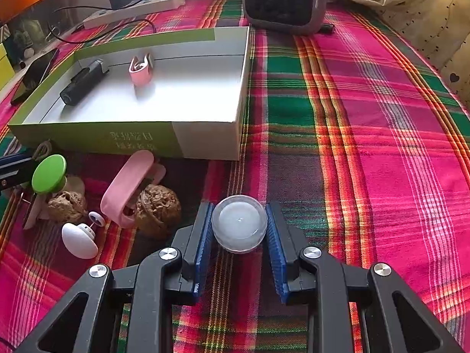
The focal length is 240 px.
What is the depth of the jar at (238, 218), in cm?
11.8
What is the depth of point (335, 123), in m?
0.175
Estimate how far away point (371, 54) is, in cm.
25.5
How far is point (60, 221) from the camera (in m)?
0.109
